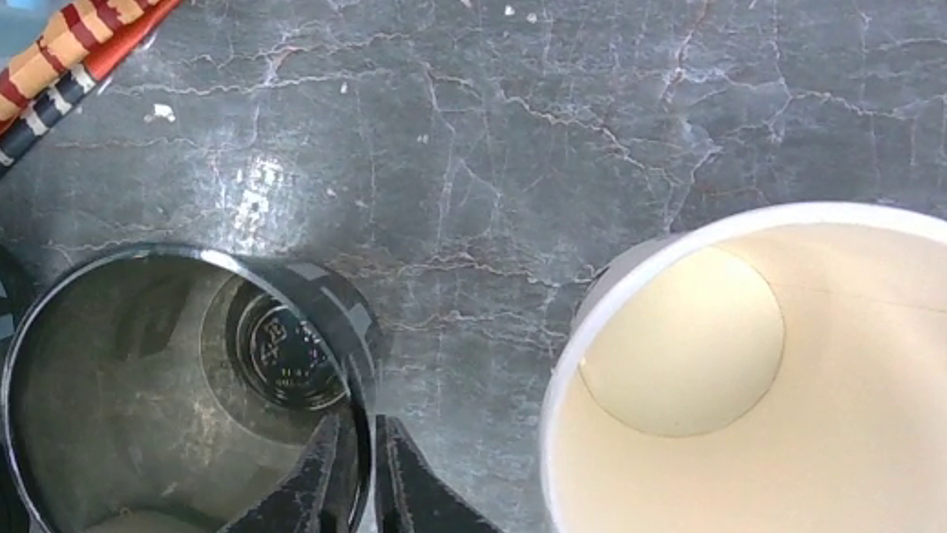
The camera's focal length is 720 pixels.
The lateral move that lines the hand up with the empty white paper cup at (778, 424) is 11.8 cm right.
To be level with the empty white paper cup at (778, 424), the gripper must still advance 3.0 cm.
